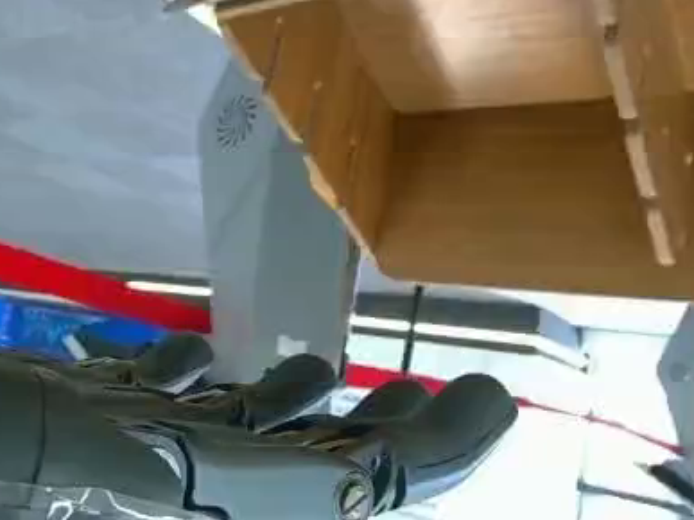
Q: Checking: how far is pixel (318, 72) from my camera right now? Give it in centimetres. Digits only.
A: 24.0
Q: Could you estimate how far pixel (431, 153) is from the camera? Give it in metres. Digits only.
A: 0.268
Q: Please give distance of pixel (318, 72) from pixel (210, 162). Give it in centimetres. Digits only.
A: 105.5
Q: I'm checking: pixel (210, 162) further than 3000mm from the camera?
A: No.
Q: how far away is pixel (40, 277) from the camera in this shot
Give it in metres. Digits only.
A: 1.030
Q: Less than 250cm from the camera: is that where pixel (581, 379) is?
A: No.
